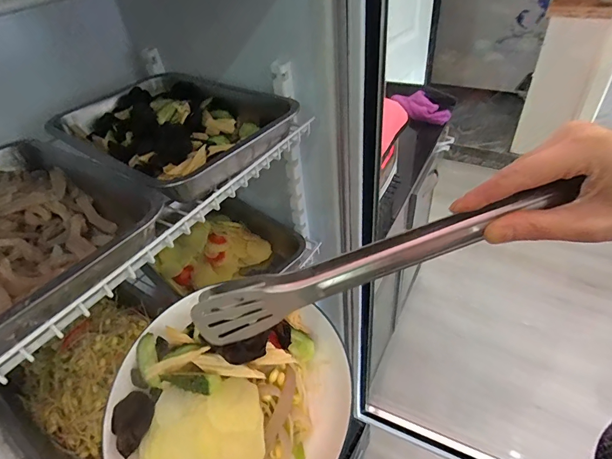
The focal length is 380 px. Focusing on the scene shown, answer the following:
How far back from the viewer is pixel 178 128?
474 mm

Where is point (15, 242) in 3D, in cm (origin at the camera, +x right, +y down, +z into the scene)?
(-26.2, 1.1, 33.6)

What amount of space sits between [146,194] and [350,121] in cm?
28.7

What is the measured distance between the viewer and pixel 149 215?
0.319 metres

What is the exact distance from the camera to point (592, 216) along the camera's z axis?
8.93 inches

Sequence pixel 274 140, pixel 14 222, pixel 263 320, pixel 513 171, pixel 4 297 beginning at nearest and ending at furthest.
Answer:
pixel 513 171, pixel 263 320, pixel 4 297, pixel 14 222, pixel 274 140

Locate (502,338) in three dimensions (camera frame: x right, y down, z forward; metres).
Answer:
(0.840, 0.466, 1.633)

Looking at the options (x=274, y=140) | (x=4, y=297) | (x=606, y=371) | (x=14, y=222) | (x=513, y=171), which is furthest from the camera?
(x=606, y=371)

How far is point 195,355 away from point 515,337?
168.7 cm

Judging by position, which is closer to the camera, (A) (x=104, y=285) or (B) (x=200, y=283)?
(A) (x=104, y=285)

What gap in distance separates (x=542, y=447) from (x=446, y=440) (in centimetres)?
48.7

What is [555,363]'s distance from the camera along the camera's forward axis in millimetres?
1536

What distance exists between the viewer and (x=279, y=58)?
50.1 cm

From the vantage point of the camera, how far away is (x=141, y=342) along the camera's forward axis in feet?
1.135

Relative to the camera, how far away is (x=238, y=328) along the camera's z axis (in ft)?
0.886

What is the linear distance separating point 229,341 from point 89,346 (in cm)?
32.4

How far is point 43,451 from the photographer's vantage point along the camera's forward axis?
1.334ft

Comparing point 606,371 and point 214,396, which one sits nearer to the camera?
point 214,396

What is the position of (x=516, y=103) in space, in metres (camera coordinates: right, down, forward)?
(1.378, -0.827, 2.500)

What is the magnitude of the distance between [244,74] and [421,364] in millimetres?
1311

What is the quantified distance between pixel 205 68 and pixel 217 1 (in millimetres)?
113

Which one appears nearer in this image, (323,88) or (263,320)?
(263,320)

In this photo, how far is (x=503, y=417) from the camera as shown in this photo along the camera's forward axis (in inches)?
52.98
